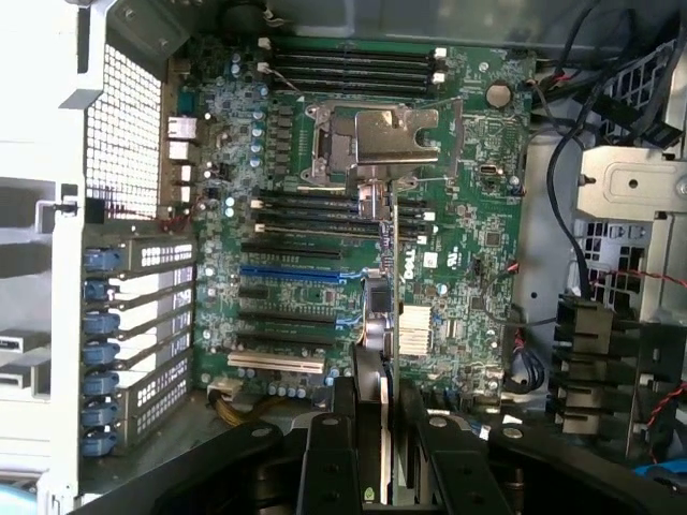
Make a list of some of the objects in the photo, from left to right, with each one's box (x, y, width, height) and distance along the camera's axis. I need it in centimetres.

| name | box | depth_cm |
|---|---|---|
| red wire | [114, 197, 88, 36] | 35.8 |
| green motherboard | [179, 38, 356, 368] | 37.4 |
| black cable | [530, 113, 72, 32] | 36.7 |
| black cable | [536, 57, 81, 16] | 36.0 |
| black cable | [553, 0, 47, 78] | 33.8 |
| black cable | [620, 9, 67, 136] | 27.3 |

